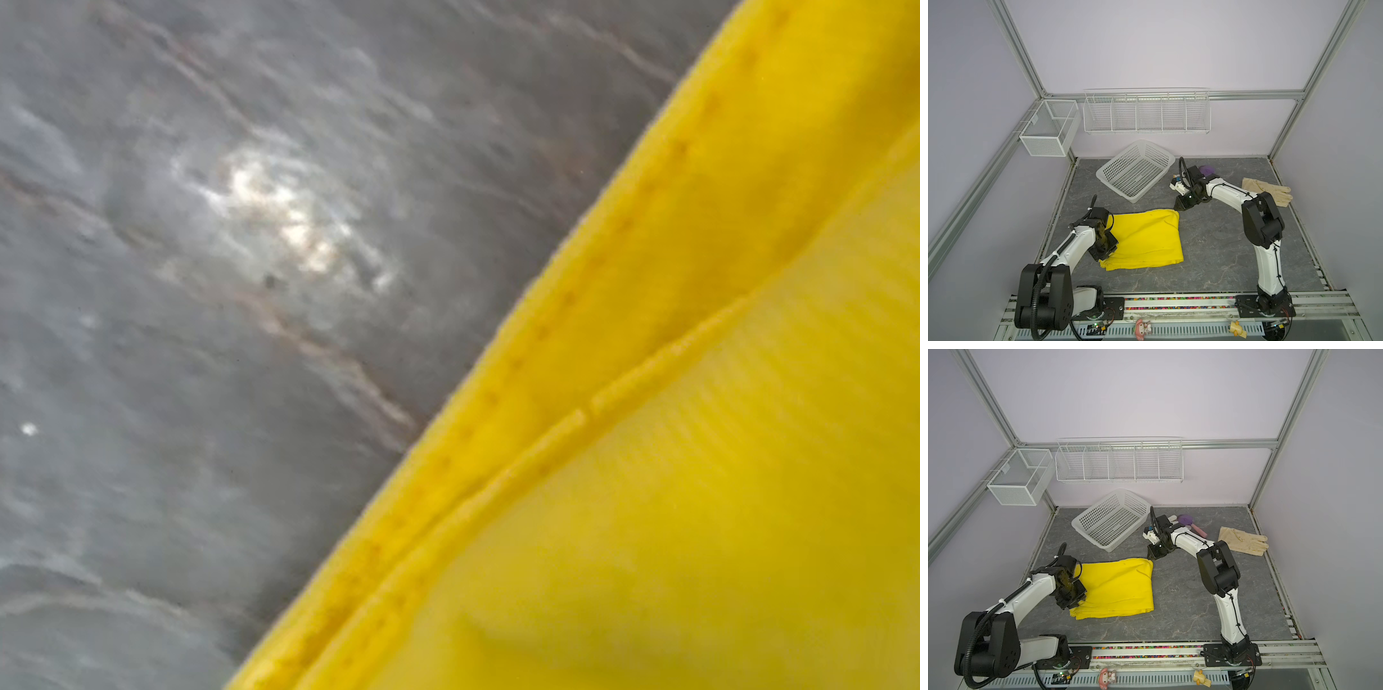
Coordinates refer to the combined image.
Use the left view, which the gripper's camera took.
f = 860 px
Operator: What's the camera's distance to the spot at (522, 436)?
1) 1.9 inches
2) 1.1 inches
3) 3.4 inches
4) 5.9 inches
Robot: 3
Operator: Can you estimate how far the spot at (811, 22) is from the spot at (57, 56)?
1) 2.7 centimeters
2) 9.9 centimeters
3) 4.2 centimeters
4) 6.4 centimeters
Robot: 4
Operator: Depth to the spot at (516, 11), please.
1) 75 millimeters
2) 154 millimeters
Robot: 1
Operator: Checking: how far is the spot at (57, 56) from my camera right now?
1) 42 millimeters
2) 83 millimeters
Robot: 2
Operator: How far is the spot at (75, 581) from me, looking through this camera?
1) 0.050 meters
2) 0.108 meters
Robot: 2
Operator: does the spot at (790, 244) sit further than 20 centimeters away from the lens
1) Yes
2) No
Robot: 2
